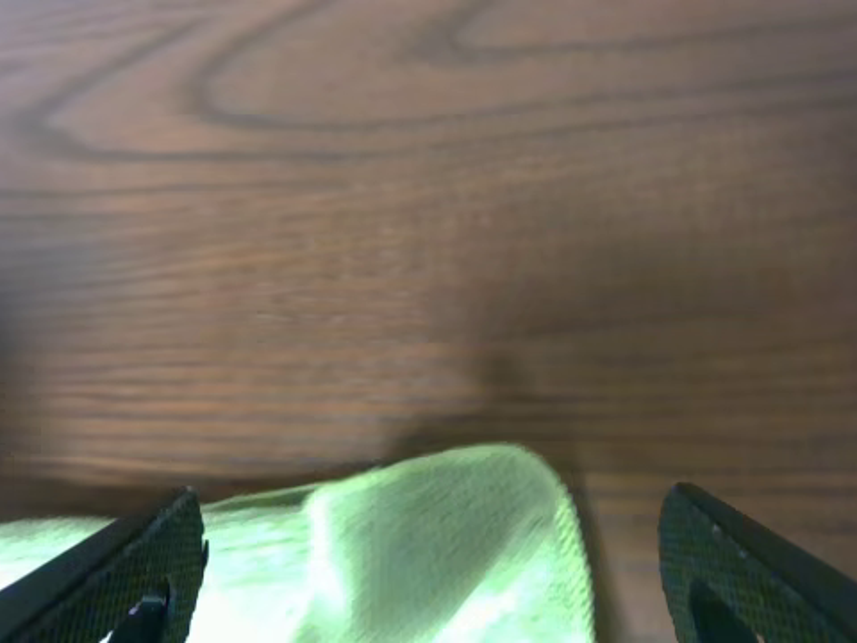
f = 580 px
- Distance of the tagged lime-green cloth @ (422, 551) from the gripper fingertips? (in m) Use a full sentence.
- Measured at the fingertips, my distance to the tagged lime-green cloth @ (422, 551) is 0.069 metres.
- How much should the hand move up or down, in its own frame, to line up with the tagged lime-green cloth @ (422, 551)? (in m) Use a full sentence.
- The gripper's vertical error to the tagged lime-green cloth @ (422, 551), expressed in its own frame, is 0.052 metres down.
